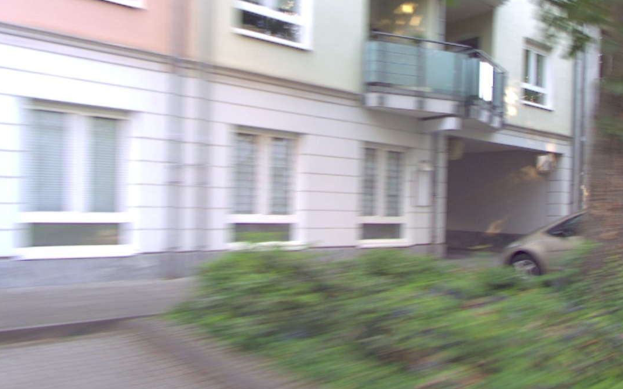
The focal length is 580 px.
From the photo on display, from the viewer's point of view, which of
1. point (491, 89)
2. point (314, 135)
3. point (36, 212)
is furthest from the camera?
point (491, 89)

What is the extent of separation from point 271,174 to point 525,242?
14.5 ft

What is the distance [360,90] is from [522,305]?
4.98m

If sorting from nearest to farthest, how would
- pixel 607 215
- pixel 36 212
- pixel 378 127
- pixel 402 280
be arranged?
pixel 607 215 < pixel 402 280 < pixel 36 212 < pixel 378 127

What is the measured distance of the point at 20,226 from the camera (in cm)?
757

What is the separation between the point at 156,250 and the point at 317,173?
323 centimetres

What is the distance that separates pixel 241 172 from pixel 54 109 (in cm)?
297

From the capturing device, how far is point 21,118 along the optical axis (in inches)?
298

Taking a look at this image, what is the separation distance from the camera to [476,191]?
18.0 metres

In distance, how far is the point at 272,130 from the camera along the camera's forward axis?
10.0 metres

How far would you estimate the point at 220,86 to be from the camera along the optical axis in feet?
30.4

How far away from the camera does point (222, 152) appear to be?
9.30 m

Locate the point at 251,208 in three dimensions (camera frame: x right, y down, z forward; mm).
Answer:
(-1017, 230, 9882)

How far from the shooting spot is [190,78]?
8954 mm

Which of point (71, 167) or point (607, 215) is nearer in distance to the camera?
point (607, 215)

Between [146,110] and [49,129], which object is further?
[146,110]

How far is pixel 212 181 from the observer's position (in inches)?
361

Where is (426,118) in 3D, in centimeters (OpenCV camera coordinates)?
(239, -152, 1198)

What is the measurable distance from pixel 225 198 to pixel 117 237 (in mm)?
1748

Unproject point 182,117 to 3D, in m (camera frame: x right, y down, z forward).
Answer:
(-1.93, -1.12, 8.88)

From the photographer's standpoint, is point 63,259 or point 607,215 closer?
point 607,215

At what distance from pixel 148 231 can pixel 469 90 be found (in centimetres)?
701

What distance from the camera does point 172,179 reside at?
8613mm
